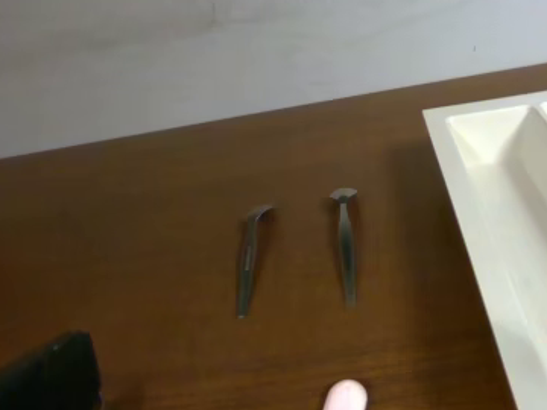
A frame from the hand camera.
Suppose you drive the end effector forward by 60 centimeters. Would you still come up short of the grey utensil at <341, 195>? no
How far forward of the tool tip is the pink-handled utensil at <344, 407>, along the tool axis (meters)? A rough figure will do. Estimated 0.11 meters.
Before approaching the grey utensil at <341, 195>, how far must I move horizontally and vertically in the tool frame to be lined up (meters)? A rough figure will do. You'd move 0.01 meters to the right and 0.13 meters down.
